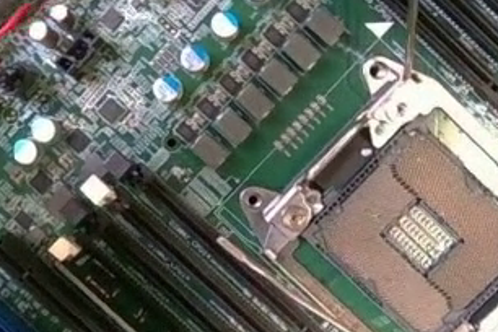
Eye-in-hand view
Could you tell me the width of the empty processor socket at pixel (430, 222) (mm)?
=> Something like 57 mm.
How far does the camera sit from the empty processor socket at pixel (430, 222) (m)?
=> Estimated at 0.205 m.
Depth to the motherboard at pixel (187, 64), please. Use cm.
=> Approximately 19.7 cm.
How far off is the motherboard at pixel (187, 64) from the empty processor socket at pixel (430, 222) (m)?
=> About 0.092 m apart.
